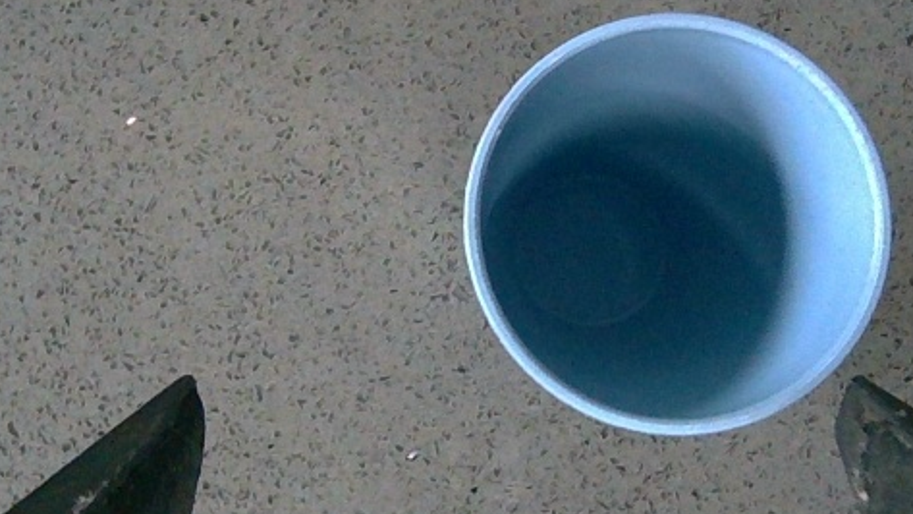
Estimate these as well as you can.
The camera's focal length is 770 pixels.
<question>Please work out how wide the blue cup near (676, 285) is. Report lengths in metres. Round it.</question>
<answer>0.08 metres.</answer>
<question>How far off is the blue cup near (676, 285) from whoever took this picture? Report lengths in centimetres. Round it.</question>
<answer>24 centimetres.</answer>
